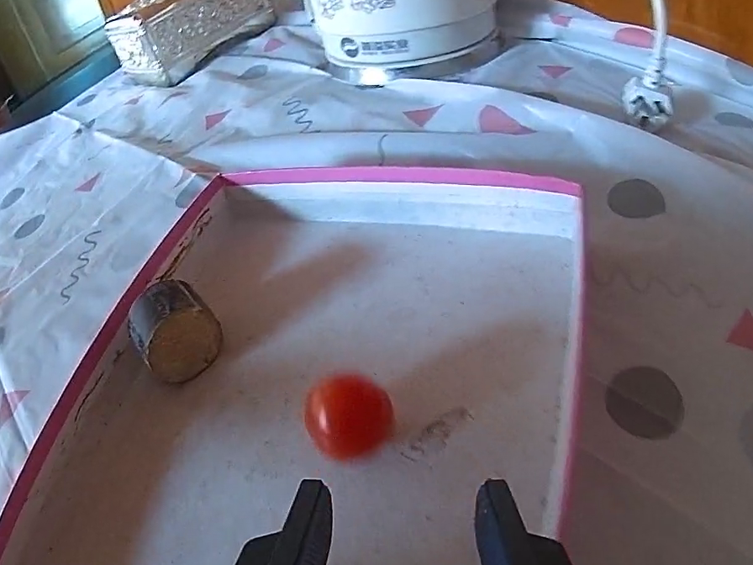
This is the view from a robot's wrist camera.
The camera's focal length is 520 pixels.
- Is there more horizontal room between the pink-rimmed tray at pixel [570, 359] and the left edge of the photo than between it and the right edge?
A: no
B: yes
- B
- Suppose a sheet of paper hides the photo's left half. Would most of the pink-rimmed tray at pixel [570, 359] be hidden?
A: yes
B: no
- B
- Moving the tissue box at pixel [192, 18] the least distance sideways to touch a side border, which border, right or left, would it touch?
A: right
B: left
- B
